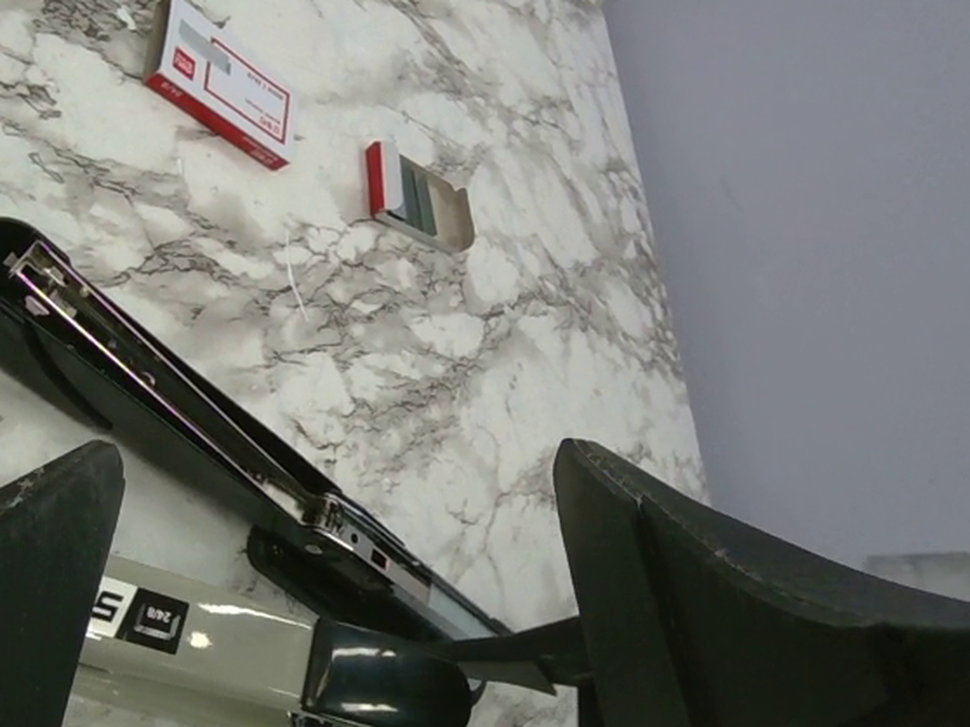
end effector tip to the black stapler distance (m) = 0.100
